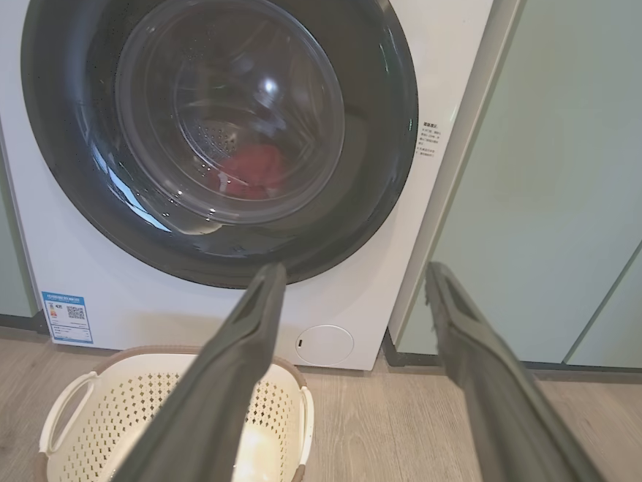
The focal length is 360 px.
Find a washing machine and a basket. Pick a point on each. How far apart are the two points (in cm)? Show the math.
Washing machine: pixel (226, 107), depth: about 50.2 cm
Basket: pixel (129, 385), depth: about 54.3 cm
Difference across the image: about 44.5 cm
Depth difference = 54.3 - 50.2 = 4.1 cm
Straight-line distance = sqrt(difference across the image^2 + depth difference^2) = sqrt(44.5^2 + 4.1^2) = 44.7 cm
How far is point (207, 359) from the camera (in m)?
0.074
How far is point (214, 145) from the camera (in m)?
0.529
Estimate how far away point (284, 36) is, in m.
0.451
